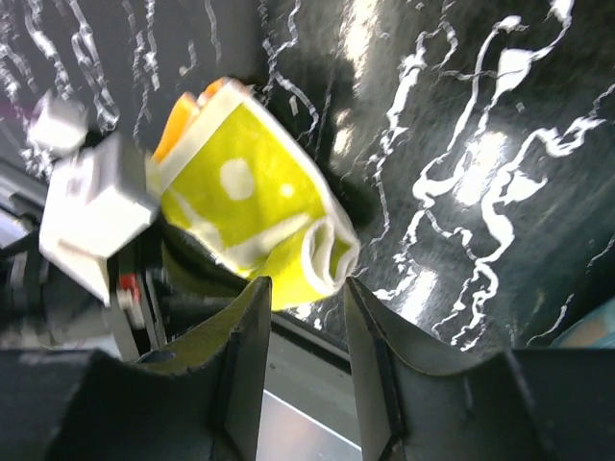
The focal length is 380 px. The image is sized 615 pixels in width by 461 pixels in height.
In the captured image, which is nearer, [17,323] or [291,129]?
[17,323]

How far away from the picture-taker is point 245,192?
11.27 inches

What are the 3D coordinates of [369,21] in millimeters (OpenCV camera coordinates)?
(30, -110, 192)

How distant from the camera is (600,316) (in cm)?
19.6

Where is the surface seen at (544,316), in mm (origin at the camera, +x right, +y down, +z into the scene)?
(148, 52, 236)

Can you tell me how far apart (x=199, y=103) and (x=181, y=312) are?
0.147 meters

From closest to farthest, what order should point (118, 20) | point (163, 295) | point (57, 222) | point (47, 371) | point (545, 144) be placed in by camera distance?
point (47, 371) → point (57, 222) → point (545, 144) → point (163, 295) → point (118, 20)

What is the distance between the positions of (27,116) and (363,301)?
0.450 metres

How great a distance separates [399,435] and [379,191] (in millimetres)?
193

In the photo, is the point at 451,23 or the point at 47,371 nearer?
the point at 47,371

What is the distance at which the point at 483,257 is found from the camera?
0.234m

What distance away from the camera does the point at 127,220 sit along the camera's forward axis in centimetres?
16.8

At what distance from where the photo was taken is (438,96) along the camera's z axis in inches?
7.73

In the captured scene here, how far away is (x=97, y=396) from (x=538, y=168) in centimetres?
21.4

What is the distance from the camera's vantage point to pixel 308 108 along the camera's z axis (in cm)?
23.6

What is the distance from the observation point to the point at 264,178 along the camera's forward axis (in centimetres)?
27.1

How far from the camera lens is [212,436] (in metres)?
0.065
